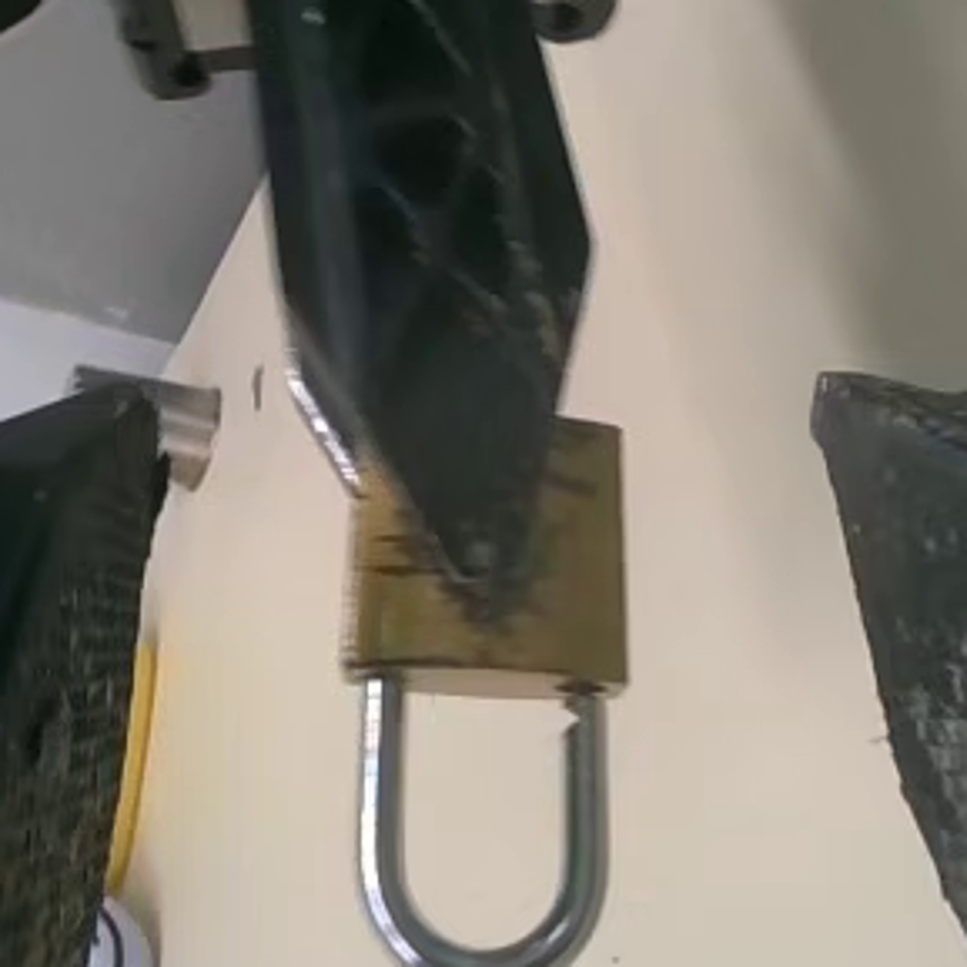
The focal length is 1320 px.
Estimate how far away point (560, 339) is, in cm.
11.5
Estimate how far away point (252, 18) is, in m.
0.132
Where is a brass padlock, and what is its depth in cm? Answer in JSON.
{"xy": [429, 637], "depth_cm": 11.7}
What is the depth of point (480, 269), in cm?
11.4
